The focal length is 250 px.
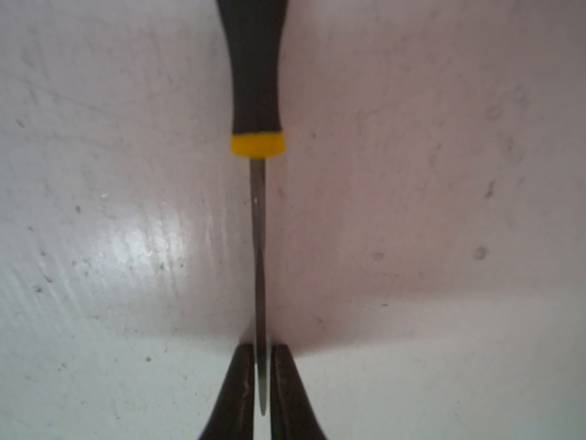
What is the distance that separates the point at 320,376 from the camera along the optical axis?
108 millimetres

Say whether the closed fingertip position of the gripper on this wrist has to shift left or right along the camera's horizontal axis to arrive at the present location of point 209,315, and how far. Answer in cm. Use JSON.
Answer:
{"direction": "left", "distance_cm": 2.1}

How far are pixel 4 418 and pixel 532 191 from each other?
0.731 ft

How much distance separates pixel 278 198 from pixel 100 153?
0.049 m

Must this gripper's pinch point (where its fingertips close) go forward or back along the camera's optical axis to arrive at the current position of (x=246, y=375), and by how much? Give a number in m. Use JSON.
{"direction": "back", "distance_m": 0.019}

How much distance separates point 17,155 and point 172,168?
0.130 ft

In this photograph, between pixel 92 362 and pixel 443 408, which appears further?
pixel 443 408

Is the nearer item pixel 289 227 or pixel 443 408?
pixel 289 227

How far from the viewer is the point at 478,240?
0.087 m

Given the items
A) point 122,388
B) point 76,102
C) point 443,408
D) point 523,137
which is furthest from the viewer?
point 443,408

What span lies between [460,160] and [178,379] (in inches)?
4.95

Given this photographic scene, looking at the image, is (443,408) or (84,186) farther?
(443,408)

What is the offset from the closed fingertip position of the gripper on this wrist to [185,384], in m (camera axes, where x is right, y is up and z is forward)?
(-0.037, -0.015, 0.006)

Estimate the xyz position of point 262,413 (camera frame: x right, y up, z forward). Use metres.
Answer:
(-0.015, -0.083, 0.113)

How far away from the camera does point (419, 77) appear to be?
0.064 metres

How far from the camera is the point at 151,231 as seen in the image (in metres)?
0.071

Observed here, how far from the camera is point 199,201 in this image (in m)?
0.069

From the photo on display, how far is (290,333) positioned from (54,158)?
9.1 cm

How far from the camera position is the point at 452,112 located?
0.225 ft

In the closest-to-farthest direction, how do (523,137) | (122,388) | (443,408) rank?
(523,137)
(122,388)
(443,408)

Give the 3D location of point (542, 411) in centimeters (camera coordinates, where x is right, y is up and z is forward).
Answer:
(12.1, -8.8, 13.5)

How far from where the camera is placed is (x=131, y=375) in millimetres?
95

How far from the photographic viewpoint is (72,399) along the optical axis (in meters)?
0.097

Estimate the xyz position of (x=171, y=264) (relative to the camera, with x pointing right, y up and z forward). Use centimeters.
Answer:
(-4.0, -1.4, 7.7)

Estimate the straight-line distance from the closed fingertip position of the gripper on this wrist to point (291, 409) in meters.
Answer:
0.033

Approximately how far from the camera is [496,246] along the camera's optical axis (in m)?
0.089
